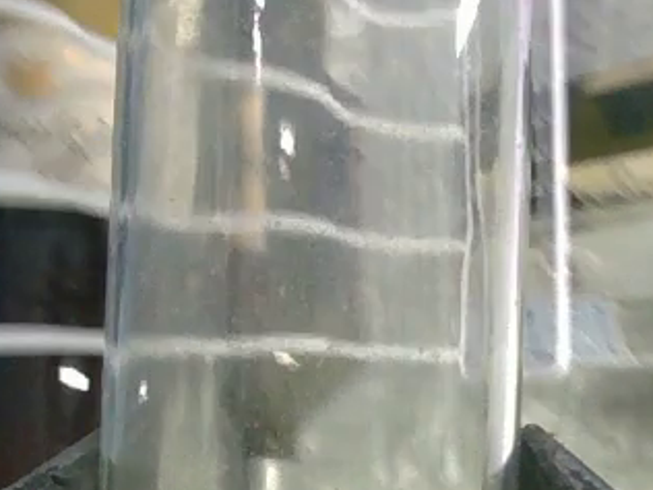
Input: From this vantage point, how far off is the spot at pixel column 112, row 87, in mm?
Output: 273
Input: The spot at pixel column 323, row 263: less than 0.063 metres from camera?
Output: no
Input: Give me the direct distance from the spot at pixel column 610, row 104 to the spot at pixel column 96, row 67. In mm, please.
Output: 294
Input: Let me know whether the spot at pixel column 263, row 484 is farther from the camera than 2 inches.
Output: yes
